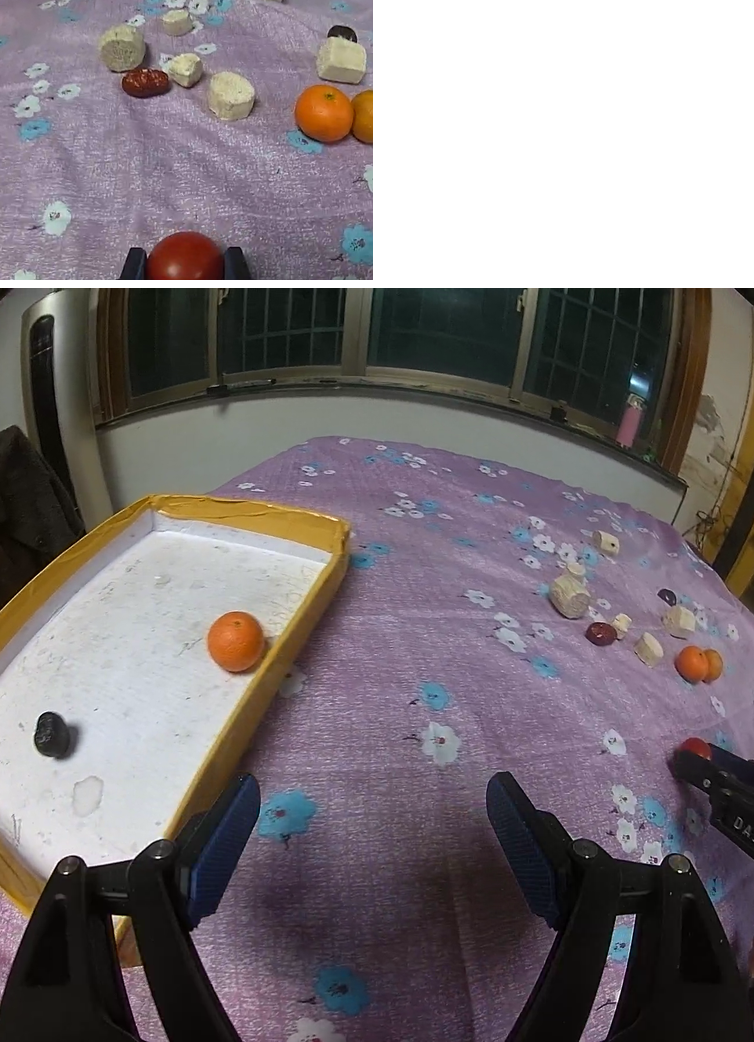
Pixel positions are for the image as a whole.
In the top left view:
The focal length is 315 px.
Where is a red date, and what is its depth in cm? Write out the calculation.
Location: (145, 83)
Edge pixels: (121, 83), (170, 83)
Apparent span = 170 - 121 = 49 px
Physical span ≈ 3.2 cm
Depth = focal length · physical span / apparent span = 315 · 3.2 / 49 = 20.6 cm
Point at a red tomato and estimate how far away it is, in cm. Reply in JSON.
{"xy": [185, 269], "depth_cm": 10.8}
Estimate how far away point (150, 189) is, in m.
0.158
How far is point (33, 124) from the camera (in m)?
0.192
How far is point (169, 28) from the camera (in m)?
0.246
